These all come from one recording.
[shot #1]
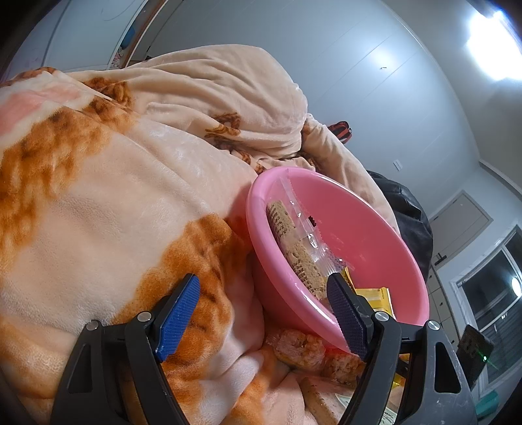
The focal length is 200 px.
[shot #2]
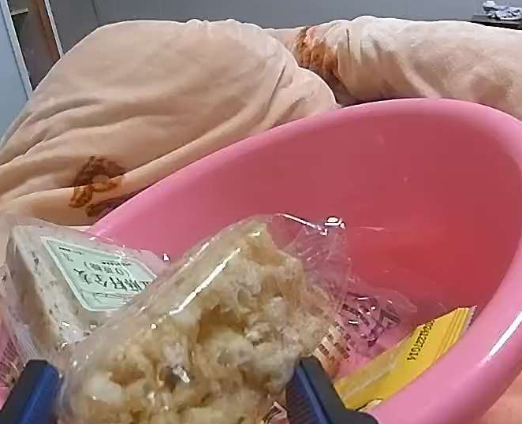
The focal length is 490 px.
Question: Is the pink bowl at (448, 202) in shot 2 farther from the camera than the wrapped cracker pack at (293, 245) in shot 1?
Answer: yes

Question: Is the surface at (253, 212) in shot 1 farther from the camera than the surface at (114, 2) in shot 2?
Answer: no

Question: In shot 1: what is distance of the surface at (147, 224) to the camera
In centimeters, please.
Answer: 10.1

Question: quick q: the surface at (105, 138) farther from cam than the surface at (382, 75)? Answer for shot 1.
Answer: no

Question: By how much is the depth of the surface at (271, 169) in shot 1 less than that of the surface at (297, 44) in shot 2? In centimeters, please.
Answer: 45.3

